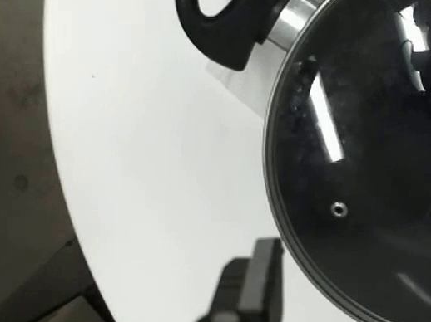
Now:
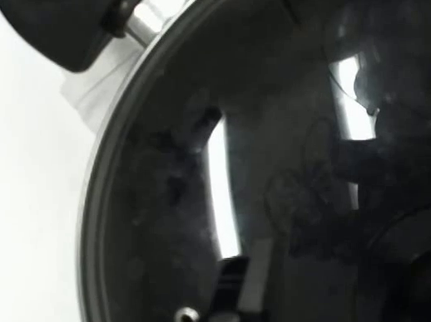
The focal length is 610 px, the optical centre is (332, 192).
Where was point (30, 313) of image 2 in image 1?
[208, 221]
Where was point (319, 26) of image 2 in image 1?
[389, 18]
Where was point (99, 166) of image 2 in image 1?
[269, 129]
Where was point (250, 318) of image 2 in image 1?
on the gripper
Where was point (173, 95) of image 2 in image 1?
[305, 77]
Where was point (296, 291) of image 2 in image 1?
[399, 186]
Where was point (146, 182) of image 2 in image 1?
[296, 133]
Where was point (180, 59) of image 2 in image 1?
[306, 55]
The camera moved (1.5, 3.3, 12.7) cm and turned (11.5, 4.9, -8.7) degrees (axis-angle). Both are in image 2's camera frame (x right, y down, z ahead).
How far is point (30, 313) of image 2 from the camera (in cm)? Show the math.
Match in image 1: (208, 221)
Lens distortion: small
With the camera's turn undone = (208, 221) rotated by (-11.5, -4.9, 8.7) degrees = (136, 324)
Disparity in x = 136 - 30 = 106 px
Pixels from centre = 136 - 332 = -196 px
Depth = (focal length * move right - pixels from centre * move ahead) / disparity = (610 * 1.5 - (-196) * 12.7) / 106 = (915 - (-2489.2)) / 106 = 3404.2 / 106 = 32.1 cm
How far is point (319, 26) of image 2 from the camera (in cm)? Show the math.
Match in image 1: (389, 18)
Lens distortion: small
With the camera's turn undone = (389, 18) rotated by (-11.5, -4.9, 8.7) degrees = (351, 151)
Disparity in y = 151 - 26 = 125 px
Pixels from centre = 151 - 192 = -41 px
Depth = (focal length * move down - pixels from centre * move ahead) / disparity = (610 * 3.3 - (-41) * 12.7) / 125 = (2013 - (-520.7)) / 125 = 2533.7 / 125 = 20.3 cm
